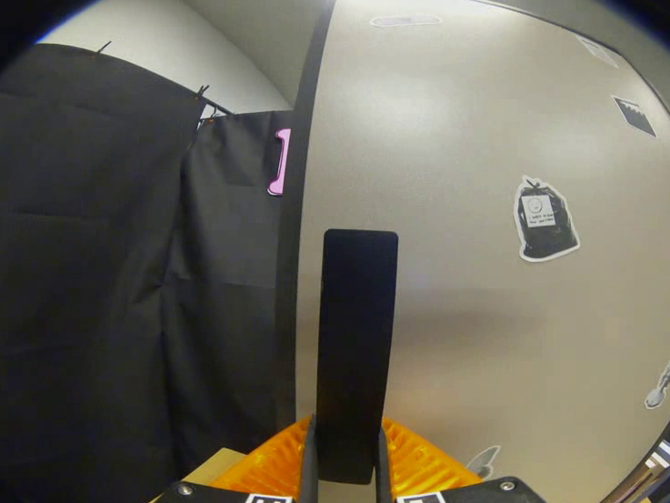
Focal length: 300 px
[request] Which has the larger distance to the camera, the surface at (188, 275) or the surface at (465, 124)?
[reply] the surface at (188, 275)
[request] I need to know if the surface at (243, 345) is closer than 110 cm to the camera.
[reply] yes
[request] Estimate how far the surface at (485, 275) lies from the surface at (243, 345) in the physical scene.
[reply] 74.1 cm
